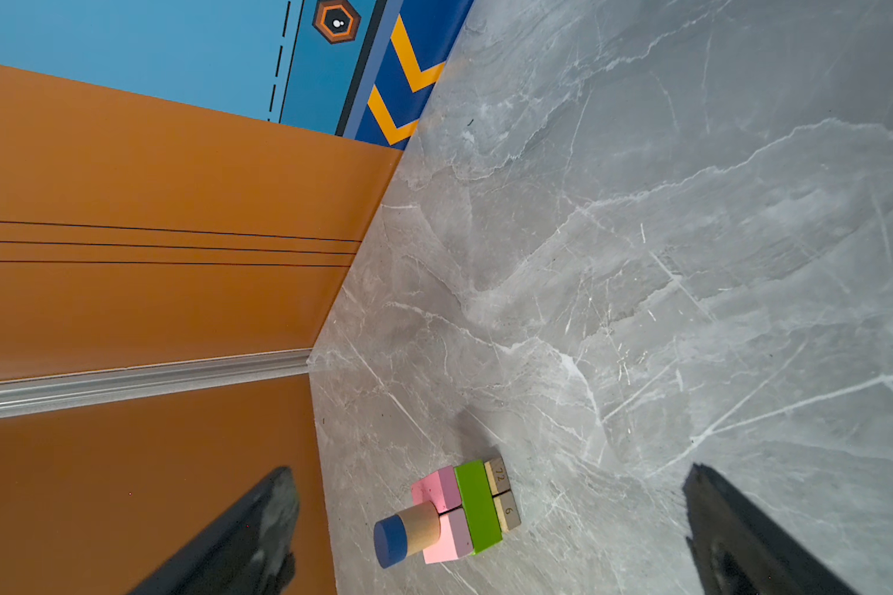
Query: Needed: the hand-frame displacement taking the fingertips to the tan cylinder at column 422, row 525. Report lengths in millimetres.
Result: 52 millimetres left / 227 millimetres down / 130 millimetres forward
